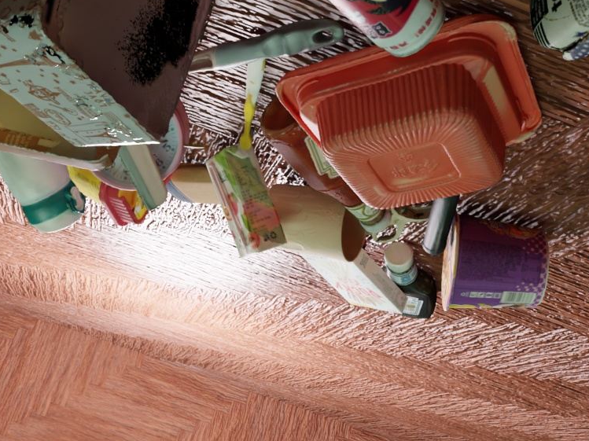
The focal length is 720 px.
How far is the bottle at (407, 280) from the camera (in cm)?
100.0
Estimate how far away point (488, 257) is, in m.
0.74
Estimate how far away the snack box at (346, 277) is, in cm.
95.9
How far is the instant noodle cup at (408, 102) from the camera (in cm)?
57.8
